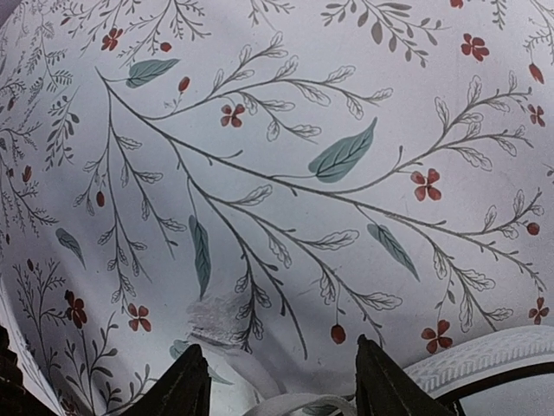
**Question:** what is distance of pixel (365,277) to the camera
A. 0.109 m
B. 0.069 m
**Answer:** A

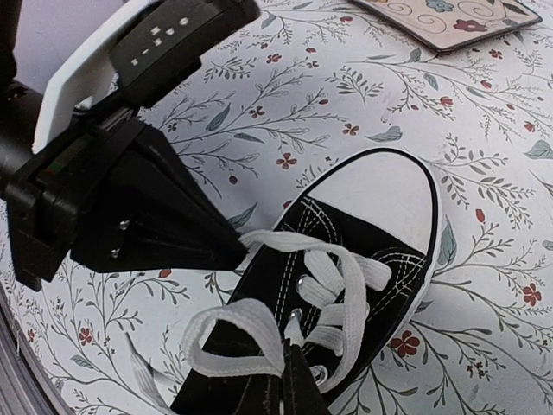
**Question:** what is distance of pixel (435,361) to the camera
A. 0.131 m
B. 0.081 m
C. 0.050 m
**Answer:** A

